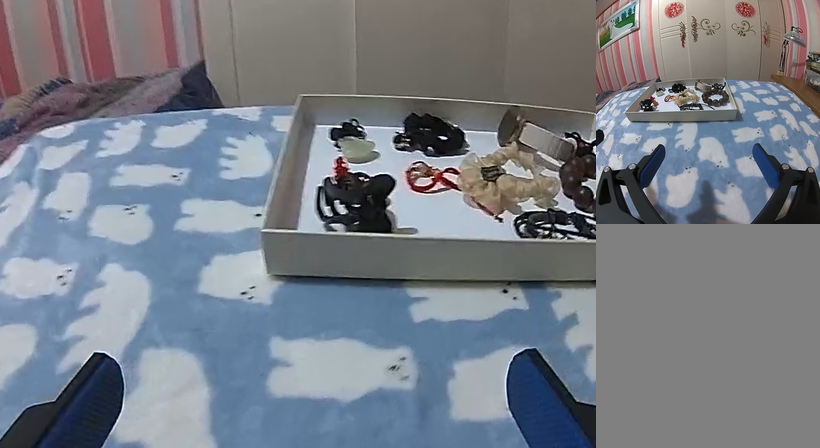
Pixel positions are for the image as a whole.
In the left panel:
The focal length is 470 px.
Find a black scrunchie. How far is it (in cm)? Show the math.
Location: (429, 133)
Edges: (402, 128), (468, 143)
Size in pixels = √((468 − 402)² + (143 − 128)²) = 68 px
Physical size ≈ 6.4 cm
Depth = focal length × physical size ÷ size in pixels = 470 × 6.4 ÷ 68 = 44.2 cm
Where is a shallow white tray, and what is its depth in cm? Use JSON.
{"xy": [479, 261], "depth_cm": 26.9}
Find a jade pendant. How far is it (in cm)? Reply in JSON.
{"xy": [362, 150], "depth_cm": 41.2}
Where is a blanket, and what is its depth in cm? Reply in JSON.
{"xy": [234, 348], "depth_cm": 24.4}
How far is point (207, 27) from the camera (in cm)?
110.8
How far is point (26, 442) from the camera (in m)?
0.068
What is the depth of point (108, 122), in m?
0.512
